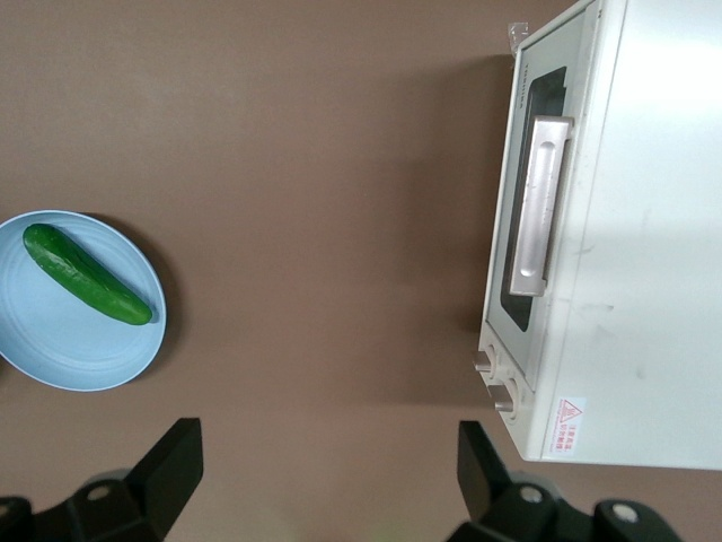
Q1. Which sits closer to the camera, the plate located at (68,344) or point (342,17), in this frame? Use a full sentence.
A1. Comparing the plate located at (68,344) and point (342,17), the smaller distance from the camera belongs to point (342,17).

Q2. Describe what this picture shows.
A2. A cucumber lies on a light blue plate on a brown surface, with a white toaster oven to the right and two black gripper fingers at the bottom.

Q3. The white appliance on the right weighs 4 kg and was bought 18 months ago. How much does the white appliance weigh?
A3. 4 kg

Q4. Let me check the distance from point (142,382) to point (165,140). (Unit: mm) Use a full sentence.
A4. distance from point (142,382) to point (165,140) is roughly 312 mm

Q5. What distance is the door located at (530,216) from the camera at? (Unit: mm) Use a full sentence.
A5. The camera is separated from the door located at (530,216) by 326 mm.

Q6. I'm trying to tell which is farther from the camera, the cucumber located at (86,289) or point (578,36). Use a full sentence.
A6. Seen from the camera, of the cucumber located at (86,289) and point (578,36) the further one is the cucumber located at (86,289).

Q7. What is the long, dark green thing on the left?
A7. It is a cucumber.

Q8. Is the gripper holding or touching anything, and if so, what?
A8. No, nothing.

